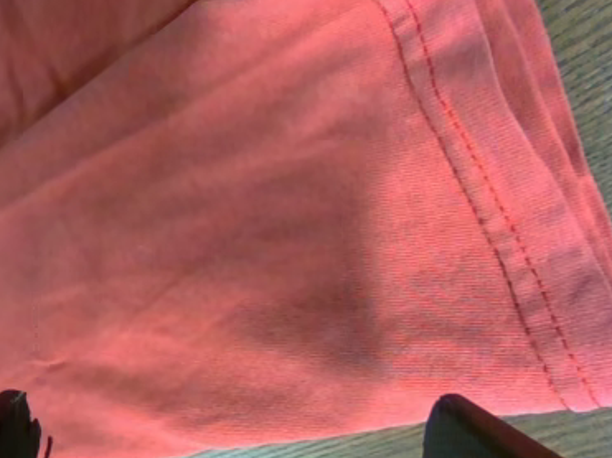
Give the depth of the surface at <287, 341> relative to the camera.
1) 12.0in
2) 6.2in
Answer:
2
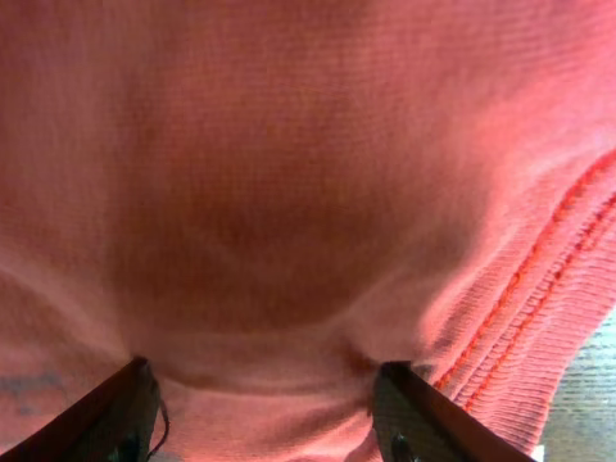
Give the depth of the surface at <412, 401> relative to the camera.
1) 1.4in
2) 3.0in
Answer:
2
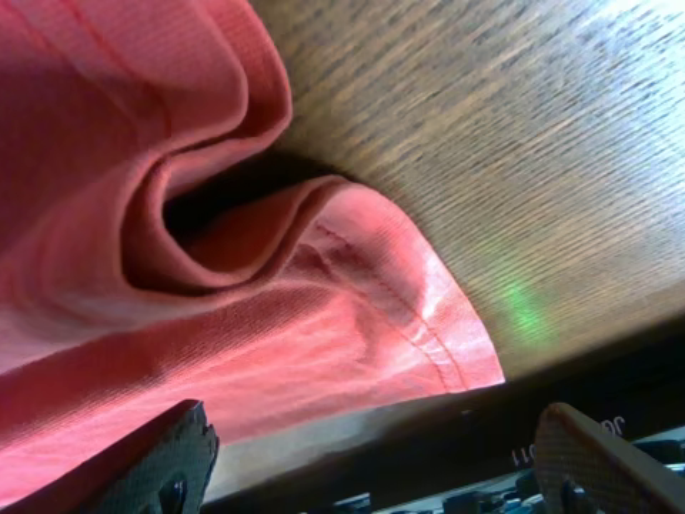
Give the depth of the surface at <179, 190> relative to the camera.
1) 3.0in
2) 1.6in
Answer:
1
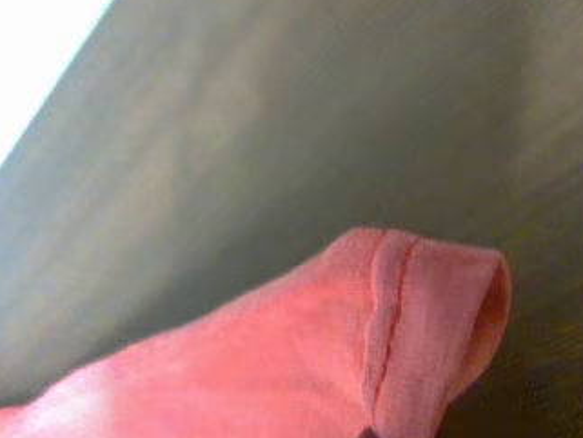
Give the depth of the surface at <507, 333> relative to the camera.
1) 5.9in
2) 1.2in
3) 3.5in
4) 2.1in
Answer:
1
